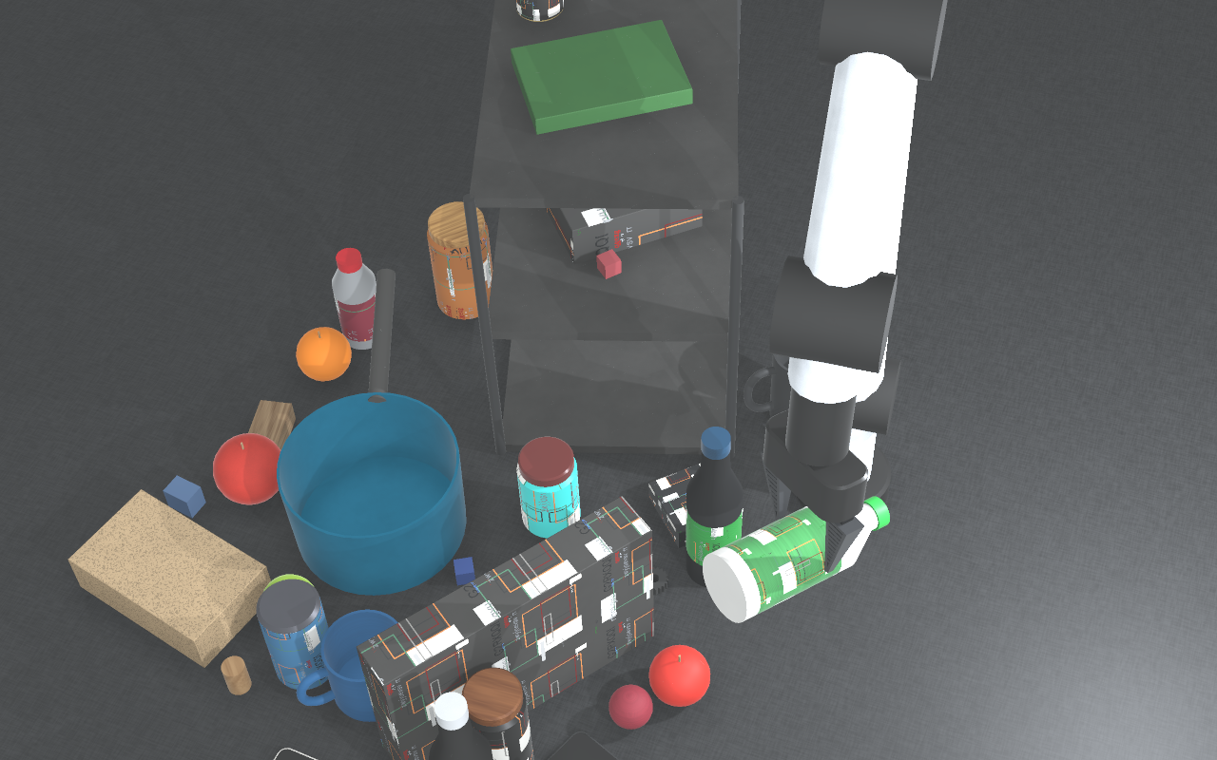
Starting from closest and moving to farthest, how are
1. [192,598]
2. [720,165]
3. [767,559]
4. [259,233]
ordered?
1. [767,559]
2. [720,165]
3. [192,598]
4. [259,233]

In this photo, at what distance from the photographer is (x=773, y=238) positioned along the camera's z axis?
7.575 feet

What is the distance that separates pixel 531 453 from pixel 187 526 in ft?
1.284

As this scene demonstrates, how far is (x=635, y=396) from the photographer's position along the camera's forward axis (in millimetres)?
2130

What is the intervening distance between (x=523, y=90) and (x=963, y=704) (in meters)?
0.790

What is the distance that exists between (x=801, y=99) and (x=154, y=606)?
1137mm

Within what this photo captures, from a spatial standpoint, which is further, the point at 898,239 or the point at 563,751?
the point at 563,751

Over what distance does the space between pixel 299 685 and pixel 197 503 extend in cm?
31.6

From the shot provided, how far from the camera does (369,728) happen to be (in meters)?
1.871

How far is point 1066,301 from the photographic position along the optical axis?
7.295 ft

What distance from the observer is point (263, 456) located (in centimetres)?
201.8

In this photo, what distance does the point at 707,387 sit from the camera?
213.6 centimetres

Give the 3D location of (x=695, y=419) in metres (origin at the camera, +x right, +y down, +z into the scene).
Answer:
(0.103, 0.047, 2.105)

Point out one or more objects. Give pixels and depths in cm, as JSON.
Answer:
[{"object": "bottle", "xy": [712, 503], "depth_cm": 185.5}, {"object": "box", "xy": [517, 626], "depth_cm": 174.8}]

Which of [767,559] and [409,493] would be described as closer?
[767,559]

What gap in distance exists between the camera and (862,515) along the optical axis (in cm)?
165.8

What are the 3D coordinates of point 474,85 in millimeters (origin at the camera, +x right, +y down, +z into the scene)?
(-189, -417, 2520)

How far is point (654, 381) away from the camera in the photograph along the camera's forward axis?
7.035ft
